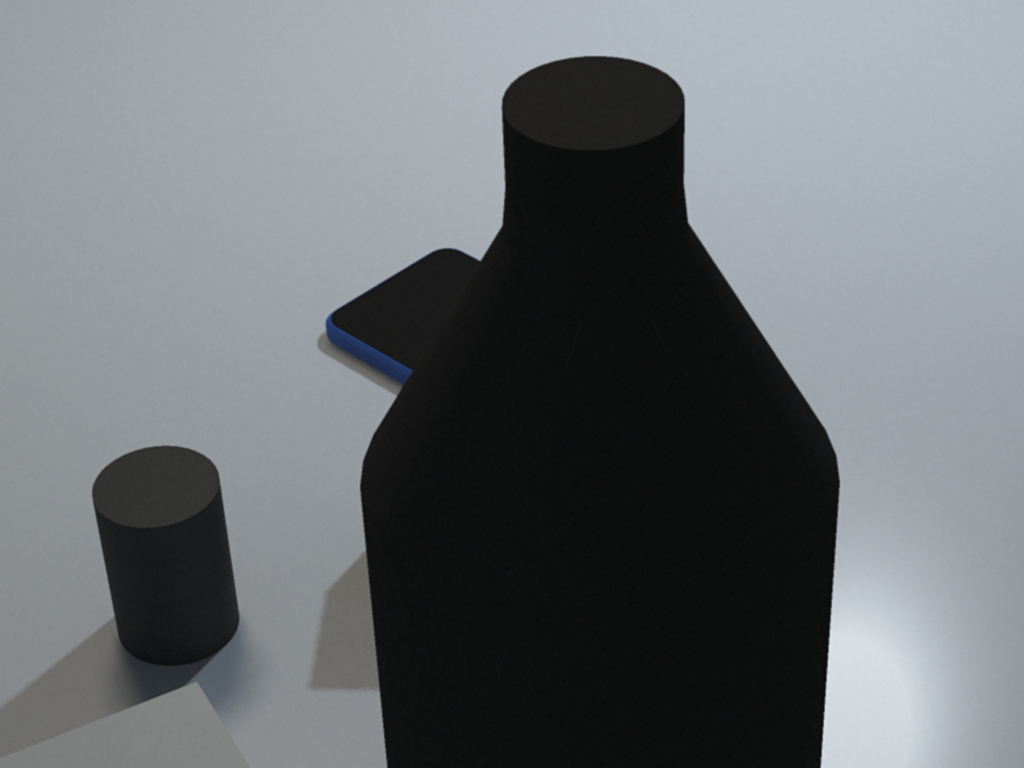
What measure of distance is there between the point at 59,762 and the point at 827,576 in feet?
0.989

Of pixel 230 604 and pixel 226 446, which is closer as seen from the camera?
pixel 230 604

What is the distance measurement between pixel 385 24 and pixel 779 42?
0.176 m

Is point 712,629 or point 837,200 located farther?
point 837,200

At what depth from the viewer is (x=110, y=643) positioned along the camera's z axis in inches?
28.84

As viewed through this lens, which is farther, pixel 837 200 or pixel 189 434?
pixel 837 200

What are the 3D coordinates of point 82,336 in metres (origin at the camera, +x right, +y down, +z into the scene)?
(-0.159, -0.018, 0.864)

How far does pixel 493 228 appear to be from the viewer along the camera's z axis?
0.911 m

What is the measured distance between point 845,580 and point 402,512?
14.17 inches

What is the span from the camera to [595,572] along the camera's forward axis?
0.392 metres

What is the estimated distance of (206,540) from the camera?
0.702 meters

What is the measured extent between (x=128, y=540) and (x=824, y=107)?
1.335ft

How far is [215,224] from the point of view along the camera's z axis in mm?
920

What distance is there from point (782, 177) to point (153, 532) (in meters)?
0.348

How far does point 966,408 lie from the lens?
812 millimetres

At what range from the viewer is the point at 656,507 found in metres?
0.391

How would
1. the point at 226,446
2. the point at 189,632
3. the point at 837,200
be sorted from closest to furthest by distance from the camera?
1. the point at 189,632
2. the point at 226,446
3. the point at 837,200

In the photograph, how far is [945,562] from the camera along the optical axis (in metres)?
0.749

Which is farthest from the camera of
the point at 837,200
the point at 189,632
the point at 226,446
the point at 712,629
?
the point at 837,200

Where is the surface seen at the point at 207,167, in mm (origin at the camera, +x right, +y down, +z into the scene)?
(-125, -89, 954)

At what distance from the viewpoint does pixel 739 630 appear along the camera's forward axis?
0.401m

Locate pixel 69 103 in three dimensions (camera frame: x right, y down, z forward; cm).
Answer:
(-19.0, -12.0, 99.9)

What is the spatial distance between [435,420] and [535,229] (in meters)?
0.042
